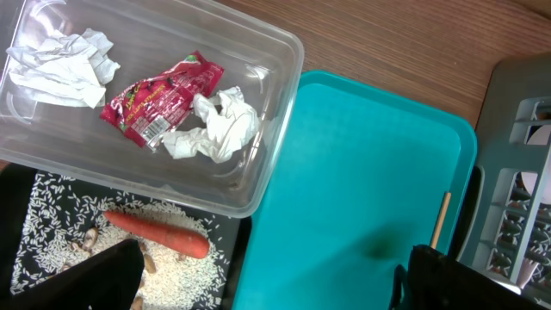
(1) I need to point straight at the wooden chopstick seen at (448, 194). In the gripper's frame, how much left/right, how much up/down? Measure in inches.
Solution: It's 10.3 inches to the right and 6.5 inches down in the gripper's frame.
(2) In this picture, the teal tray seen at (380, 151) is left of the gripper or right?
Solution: I'm going with right.
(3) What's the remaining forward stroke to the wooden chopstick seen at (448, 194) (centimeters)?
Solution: Something like 28.1 centimeters.
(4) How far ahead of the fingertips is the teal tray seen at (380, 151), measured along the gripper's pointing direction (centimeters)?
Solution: Still 29.2 centimeters.
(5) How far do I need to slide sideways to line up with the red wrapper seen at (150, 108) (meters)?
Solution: 0.146 meters to the left, more or less.
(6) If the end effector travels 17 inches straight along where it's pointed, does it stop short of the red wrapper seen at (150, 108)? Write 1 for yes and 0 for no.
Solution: 0
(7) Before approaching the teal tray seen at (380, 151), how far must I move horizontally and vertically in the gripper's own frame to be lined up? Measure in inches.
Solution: In the gripper's own frame, pointing the fingers straight at the teal tray seen at (380, 151) calls for a shift of 5.9 inches to the right and 3.9 inches down.
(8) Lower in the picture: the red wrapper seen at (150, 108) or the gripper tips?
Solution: In the picture, the gripper tips appear lower than the red wrapper seen at (150, 108).
